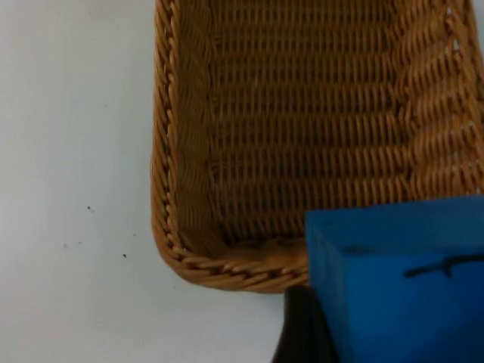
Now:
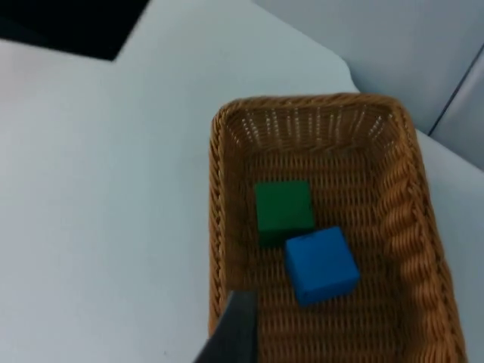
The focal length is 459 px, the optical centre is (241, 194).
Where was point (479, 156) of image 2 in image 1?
out of view
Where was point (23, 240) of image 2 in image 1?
out of view
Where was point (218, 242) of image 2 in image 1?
[169, 46]
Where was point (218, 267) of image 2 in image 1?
[168, 82]
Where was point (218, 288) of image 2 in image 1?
[166, 111]
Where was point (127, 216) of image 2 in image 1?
[36, 21]
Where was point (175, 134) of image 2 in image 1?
out of view
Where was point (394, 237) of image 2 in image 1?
[414, 62]
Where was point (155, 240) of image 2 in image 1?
[77, 57]
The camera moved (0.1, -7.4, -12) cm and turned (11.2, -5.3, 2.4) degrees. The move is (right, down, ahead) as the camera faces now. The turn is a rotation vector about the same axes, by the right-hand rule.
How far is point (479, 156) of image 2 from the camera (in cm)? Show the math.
In image 1: out of view, so can't triangulate
Depth: about 51.9 cm
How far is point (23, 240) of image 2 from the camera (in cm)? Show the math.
In image 1: out of view, so can't triangulate
Depth: about 47.8 cm
